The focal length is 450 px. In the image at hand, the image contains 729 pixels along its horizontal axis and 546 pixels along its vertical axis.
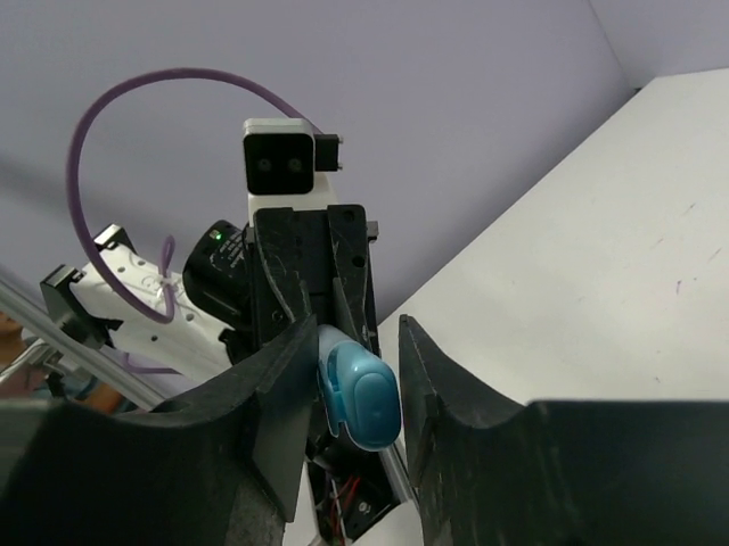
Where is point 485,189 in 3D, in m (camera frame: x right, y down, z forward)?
(0.201, -0.145, 0.807)

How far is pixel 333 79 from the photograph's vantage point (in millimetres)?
700

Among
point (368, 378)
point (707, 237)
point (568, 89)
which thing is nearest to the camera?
point (368, 378)

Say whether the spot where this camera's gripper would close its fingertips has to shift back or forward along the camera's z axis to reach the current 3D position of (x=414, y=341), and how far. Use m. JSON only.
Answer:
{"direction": "back", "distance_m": 0.034}

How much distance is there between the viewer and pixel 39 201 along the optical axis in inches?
25.55

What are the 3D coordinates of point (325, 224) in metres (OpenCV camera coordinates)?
(-0.028, -0.026, 0.256)

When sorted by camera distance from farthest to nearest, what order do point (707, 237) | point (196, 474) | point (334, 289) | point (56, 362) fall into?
point (56, 362), point (707, 237), point (334, 289), point (196, 474)

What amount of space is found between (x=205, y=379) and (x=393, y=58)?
0.555 meters

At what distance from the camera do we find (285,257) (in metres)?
0.238

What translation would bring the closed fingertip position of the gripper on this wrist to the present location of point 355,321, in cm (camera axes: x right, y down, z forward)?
(-0.3, 0.5, 5.9)

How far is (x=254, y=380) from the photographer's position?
90mm

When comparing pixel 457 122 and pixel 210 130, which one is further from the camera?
pixel 457 122

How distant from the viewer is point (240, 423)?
0.069 m

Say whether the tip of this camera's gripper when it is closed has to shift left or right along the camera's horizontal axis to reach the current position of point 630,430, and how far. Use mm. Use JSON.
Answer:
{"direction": "right", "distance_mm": 25}

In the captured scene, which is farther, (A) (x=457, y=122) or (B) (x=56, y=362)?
(B) (x=56, y=362)

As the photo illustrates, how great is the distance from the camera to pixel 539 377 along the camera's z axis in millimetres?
472

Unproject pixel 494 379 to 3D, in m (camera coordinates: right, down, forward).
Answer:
(0.138, 0.126, 0.511)

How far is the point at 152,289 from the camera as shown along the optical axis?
41.8 centimetres

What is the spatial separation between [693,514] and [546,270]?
1.967ft

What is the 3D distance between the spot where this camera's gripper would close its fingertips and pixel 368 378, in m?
0.038

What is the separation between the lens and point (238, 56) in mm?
658

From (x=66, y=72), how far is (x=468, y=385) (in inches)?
29.43

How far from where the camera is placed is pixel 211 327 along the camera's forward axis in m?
0.407

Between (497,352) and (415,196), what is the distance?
34.0 cm

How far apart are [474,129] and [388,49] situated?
196 millimetres

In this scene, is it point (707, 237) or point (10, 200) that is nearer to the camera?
point (707, 237)

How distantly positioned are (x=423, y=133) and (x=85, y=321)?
22.07 inches
